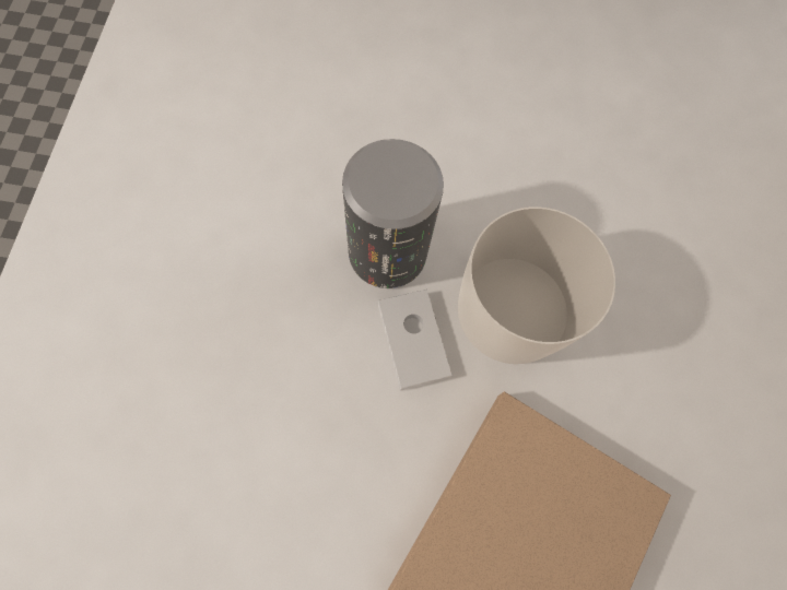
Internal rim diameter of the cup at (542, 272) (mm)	98
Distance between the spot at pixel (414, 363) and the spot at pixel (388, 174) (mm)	151
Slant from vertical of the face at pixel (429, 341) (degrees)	90
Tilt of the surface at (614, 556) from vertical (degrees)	90
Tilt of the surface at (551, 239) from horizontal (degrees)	87
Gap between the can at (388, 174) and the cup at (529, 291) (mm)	31
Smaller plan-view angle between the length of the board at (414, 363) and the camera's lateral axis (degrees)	76
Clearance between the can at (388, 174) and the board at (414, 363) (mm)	9
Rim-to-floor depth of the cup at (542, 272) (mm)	83
